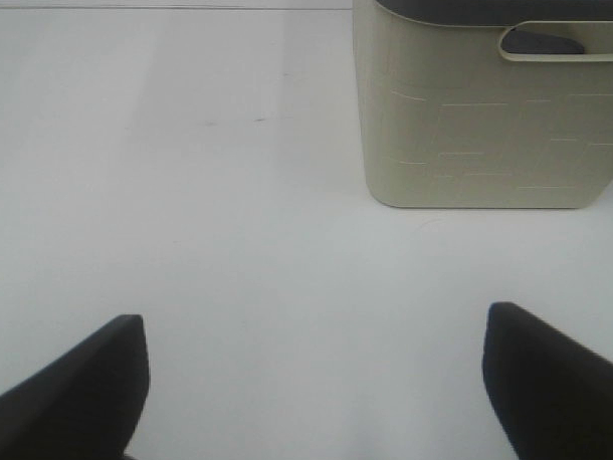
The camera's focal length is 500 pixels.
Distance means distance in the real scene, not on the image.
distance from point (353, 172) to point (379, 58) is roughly 15.8 centimeters
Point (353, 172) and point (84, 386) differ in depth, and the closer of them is point (84, 386).
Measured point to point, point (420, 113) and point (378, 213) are 12.1 centimeters apart.
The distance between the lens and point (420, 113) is 36.0 centimeters.
